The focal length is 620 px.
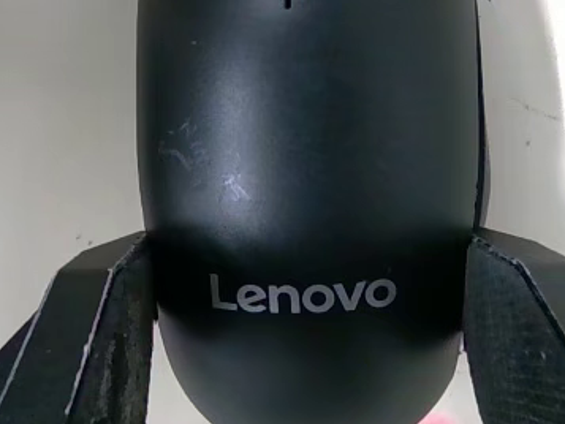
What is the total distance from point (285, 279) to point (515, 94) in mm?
64

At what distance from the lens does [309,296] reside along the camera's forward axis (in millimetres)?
85

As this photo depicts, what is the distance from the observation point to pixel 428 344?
0.301 feet

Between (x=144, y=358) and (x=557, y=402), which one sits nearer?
(x=557, y=402)

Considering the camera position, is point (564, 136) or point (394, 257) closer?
point (394, 257)

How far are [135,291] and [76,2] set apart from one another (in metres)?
0.073

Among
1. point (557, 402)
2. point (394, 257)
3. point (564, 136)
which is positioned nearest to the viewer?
point (557, 402)

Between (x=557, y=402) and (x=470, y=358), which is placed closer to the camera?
(x=557, y=402)

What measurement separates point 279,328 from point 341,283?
0.011m

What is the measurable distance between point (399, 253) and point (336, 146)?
0.017 meters

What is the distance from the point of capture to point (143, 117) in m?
0.098

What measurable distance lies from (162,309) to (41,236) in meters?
0.045

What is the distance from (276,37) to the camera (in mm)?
87

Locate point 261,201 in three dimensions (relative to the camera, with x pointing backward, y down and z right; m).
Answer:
(-0.085, -0.001, -0.003)

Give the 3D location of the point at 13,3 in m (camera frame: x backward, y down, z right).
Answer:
(-0.127, -0.045, -0.058)

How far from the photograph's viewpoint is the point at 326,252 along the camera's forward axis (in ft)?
0.277

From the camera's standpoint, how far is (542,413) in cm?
6.9

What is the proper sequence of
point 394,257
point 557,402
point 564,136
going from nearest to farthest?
1. point 557,402
2. point 394,257
3. point 564,136

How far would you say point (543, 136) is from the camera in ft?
0.388

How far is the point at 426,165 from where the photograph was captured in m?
0.088

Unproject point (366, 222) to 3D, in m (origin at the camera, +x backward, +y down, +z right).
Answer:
(-0.085, 0.001, 0.011)

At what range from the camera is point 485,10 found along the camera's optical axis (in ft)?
0.392
